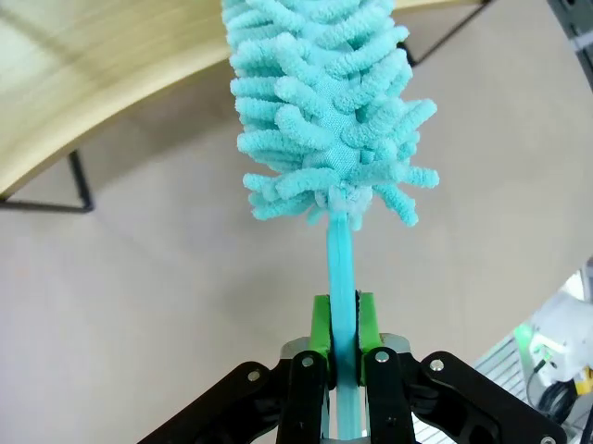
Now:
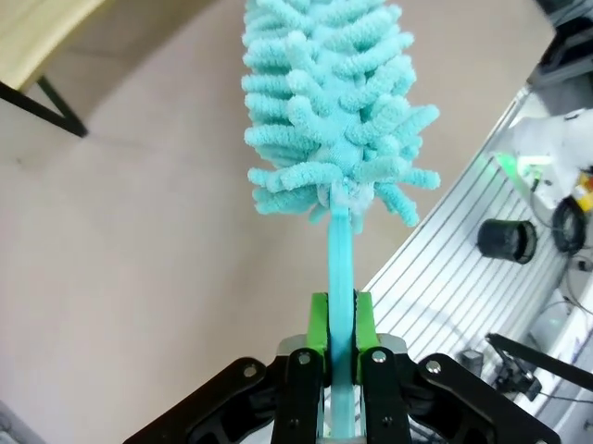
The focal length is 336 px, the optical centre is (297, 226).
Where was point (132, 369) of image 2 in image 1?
[79, 427]
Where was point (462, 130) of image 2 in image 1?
[488, 323]
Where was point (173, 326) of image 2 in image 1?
[127, 415]
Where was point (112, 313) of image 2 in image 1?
[74, 378]
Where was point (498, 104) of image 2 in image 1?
[537, 298]
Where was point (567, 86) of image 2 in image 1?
out of view
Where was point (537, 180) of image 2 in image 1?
[543, 363]
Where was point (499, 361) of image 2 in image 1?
out of view
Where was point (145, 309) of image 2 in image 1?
[106, 390]
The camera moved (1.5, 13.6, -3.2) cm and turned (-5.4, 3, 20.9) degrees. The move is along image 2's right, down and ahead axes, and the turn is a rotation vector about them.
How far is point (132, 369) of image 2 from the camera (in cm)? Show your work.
Same point in image 1: (79, 427)
Lens distortion: too large to triangulate
Estimated depth: about 35.6 cm
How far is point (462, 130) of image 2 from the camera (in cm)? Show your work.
Same point in image 1: (488, 323)
Lens distortion: too large to triangulate
Estimated depth: about 43.2 cm
